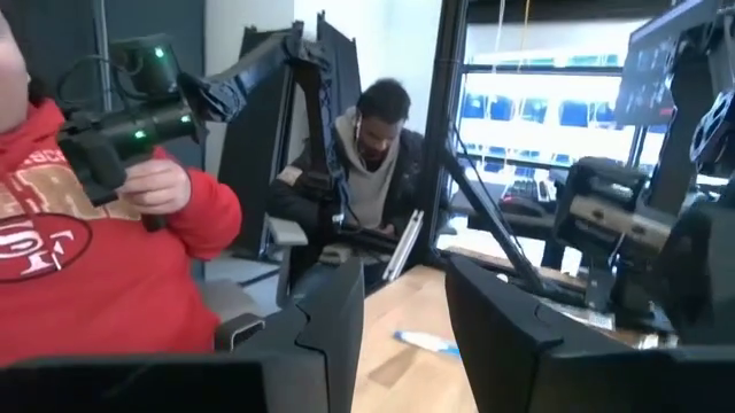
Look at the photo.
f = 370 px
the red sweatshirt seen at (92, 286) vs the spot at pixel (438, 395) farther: The red sweatshirt seen at (92, 286).
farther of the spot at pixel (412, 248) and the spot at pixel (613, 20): The spot at pixel (613, 20).
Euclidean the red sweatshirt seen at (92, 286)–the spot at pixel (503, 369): 567 millimetres.
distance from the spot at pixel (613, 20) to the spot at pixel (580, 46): 260 millimetres.
